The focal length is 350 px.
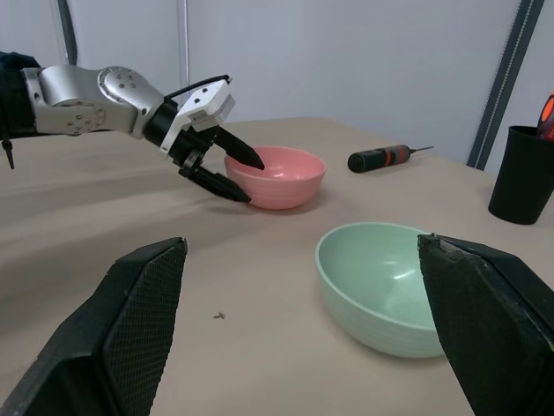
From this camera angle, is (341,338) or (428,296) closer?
(428,296)

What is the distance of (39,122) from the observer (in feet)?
1.089

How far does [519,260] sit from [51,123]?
0.393 m

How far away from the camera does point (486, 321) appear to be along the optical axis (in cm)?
6.8

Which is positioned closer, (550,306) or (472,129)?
(550,306)

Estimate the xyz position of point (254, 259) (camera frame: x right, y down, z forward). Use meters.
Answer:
(-0.023, 0.051, 0.343)

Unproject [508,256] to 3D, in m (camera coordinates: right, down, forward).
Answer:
(0.050, 0.010, 0.075)

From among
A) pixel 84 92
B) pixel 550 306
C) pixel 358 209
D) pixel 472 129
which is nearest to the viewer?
pixel 550 306

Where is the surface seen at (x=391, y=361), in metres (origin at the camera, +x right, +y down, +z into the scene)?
(0.080, 0.107, 0.241)

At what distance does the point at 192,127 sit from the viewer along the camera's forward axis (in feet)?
1.240

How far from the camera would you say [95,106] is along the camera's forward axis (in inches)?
13.72

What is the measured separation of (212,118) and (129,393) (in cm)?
33.0

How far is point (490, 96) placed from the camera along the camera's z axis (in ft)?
2.741

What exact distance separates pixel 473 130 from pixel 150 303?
0.974 metres

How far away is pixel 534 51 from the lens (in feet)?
2.530

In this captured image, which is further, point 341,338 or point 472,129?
point 472,129

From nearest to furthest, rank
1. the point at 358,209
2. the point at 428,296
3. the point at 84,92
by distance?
the point at 428,296 → the point at 84,92 → the point at 358,209

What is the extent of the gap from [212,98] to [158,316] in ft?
1.015

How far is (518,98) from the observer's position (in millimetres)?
805

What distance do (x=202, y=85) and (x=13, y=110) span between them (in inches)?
7.22

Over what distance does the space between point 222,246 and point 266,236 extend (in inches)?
2.05

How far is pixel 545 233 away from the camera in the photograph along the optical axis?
45.0 cm

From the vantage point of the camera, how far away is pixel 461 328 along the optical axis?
76mm
